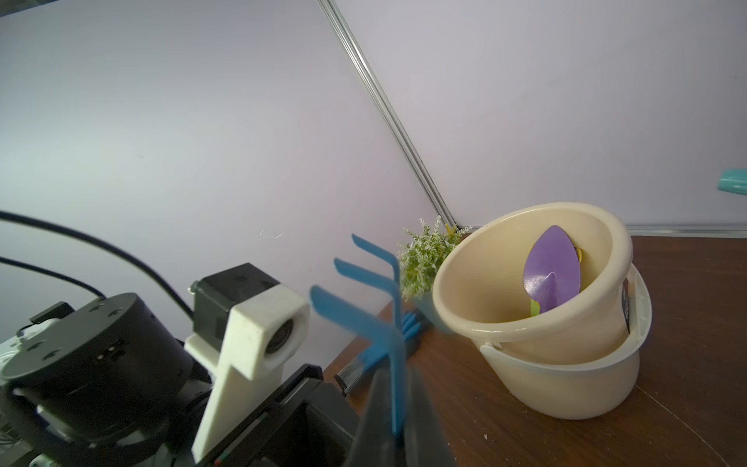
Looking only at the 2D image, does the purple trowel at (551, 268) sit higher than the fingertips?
Yes
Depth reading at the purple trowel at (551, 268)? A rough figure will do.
Approximately 341 mm
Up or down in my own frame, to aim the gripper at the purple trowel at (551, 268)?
Down
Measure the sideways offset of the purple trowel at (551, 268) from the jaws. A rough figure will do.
212 mm right
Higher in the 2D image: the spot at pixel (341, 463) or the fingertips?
The fingertips
